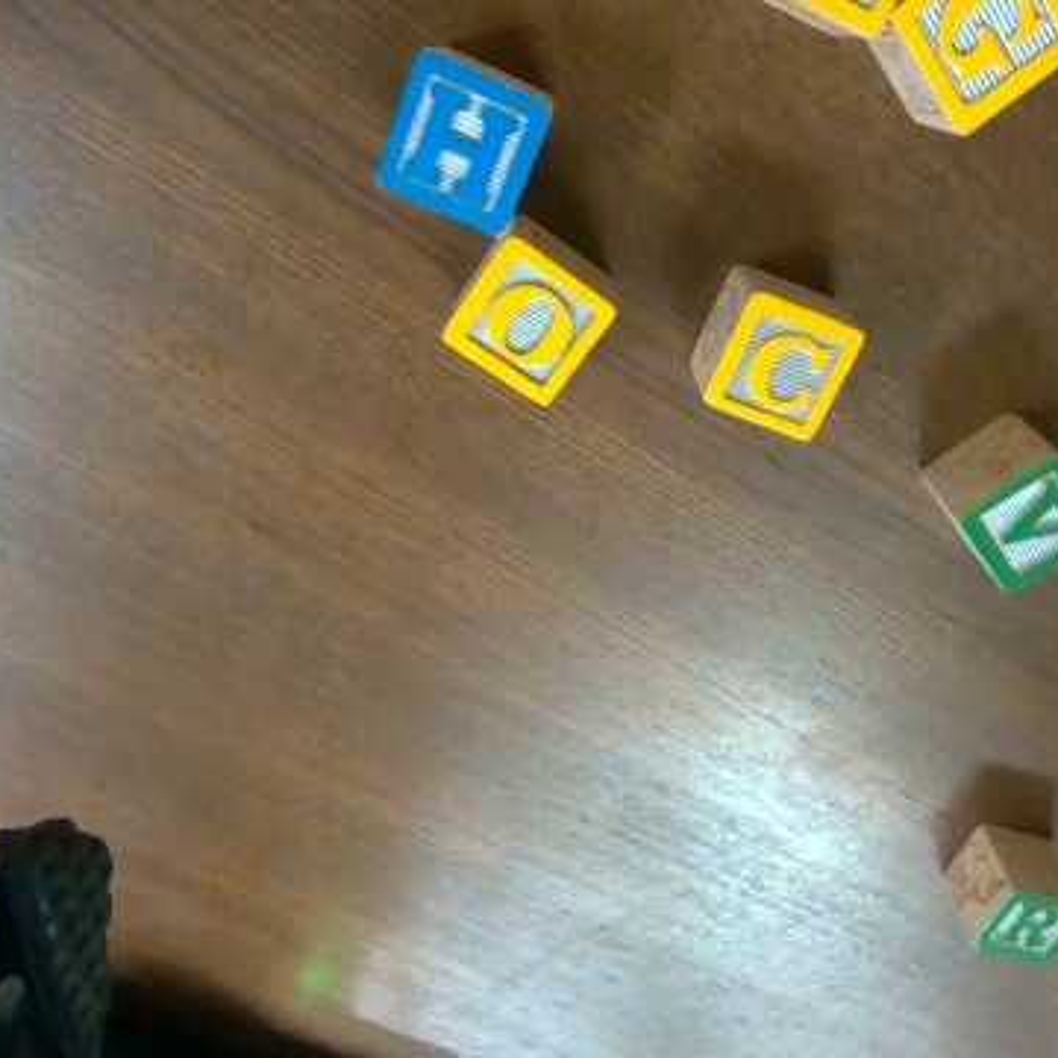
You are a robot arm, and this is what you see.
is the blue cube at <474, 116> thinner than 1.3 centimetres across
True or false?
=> False
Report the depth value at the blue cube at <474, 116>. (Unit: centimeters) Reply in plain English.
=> I'd estimate 20.0 centimetres.
